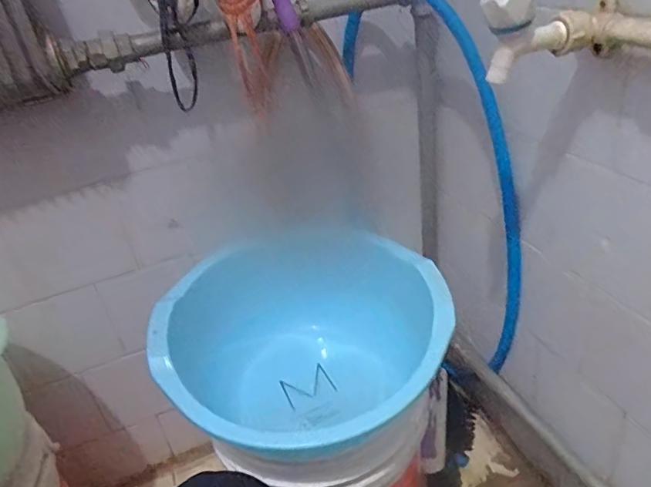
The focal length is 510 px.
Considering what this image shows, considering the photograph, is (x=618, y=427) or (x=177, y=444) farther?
(x=177, y=444)

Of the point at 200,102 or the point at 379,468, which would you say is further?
the point at 200,102

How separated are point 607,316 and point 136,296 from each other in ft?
2.198

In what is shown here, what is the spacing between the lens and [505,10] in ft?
1.361

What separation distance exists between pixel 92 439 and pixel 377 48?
0.811 meters

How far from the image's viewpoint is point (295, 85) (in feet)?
2.270

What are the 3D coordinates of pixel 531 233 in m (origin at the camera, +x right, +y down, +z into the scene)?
(0.278, -0.014, 0.684)

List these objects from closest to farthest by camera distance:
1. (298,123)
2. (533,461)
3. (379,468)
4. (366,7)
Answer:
(379,468), (366,7), (298,123), (533,461)

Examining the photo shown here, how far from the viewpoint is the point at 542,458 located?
0.903 metres

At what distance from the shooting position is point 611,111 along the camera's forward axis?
0.507 m

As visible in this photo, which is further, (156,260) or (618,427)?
(156,260)

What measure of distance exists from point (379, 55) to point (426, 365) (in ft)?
1.524

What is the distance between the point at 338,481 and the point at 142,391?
1.496 feet

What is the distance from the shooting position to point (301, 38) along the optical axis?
636 mm

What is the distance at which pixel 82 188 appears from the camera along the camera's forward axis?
0.705 meters

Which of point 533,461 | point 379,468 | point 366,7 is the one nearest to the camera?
point 379,468

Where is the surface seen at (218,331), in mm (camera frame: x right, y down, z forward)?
(-149, 123, 706)

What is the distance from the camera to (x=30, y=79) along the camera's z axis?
0.539 metres

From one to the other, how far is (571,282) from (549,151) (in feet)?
0.571

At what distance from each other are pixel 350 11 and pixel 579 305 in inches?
19.25

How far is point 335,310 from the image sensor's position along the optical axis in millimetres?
748

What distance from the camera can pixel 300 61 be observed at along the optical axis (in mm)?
646

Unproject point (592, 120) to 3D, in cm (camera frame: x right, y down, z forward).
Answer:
(27.9, -12.9, 53.0)
